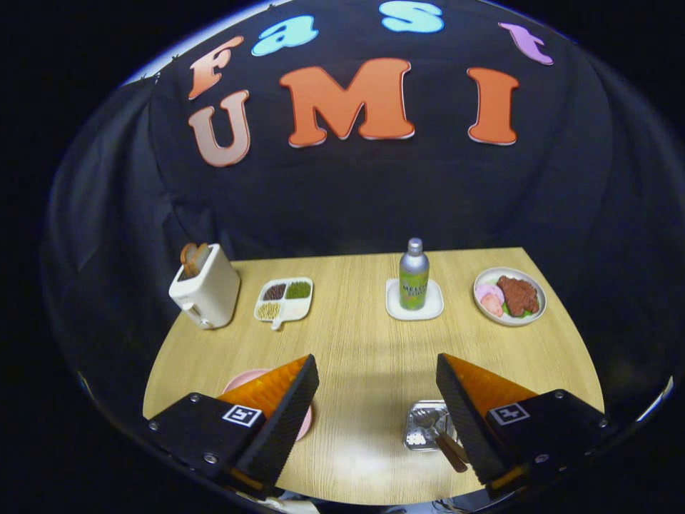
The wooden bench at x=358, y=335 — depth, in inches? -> 18.6 in.
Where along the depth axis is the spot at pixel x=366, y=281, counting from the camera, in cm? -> 61.8 cm.
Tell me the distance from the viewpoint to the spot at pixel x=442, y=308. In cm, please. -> 47.3 cm.
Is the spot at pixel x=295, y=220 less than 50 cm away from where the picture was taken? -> Nope.
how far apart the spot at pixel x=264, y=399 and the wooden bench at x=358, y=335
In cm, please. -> 41.3 cm.
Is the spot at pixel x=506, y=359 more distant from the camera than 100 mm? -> Yep.
